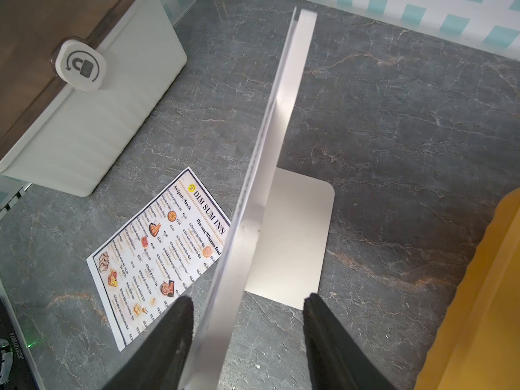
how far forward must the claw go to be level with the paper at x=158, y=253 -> 7.1 in
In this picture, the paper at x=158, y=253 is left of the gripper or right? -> left
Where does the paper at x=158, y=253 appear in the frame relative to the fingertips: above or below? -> above
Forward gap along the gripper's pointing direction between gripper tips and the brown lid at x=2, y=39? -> 7.8 in
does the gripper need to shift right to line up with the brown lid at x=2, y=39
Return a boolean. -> false
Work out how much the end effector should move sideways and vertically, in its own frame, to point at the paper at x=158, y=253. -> 5.2 in to the left, 5.2 in down
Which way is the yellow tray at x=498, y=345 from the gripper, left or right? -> right
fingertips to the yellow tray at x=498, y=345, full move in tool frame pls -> 9.2 in to the right, 5.0 in down, 2.4 in forward
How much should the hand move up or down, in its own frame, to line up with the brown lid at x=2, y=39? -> 4.6 in up
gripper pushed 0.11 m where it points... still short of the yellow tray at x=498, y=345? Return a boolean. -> false
